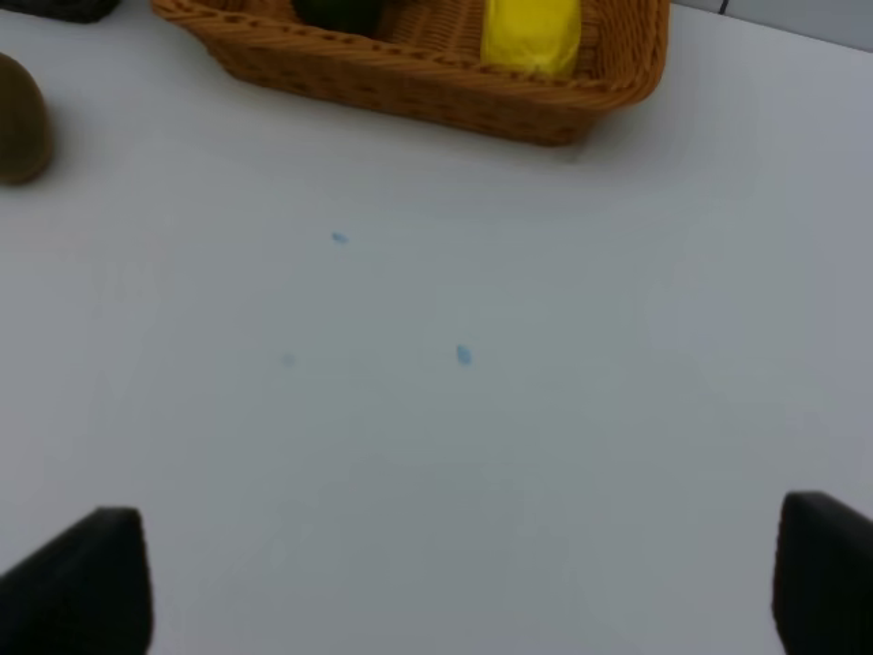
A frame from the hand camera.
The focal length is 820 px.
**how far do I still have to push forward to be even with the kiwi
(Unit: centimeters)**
About 36.6 cm, forward only.

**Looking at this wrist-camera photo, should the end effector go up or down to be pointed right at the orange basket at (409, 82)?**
It's up.

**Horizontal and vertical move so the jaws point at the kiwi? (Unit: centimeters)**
Move the gripper 22.9 cm to the left and 1.0 cm up.

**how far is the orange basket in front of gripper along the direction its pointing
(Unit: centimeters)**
Looks like 39.4 cm.

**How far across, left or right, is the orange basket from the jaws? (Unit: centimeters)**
Best guess: 1.8 cm to the left.

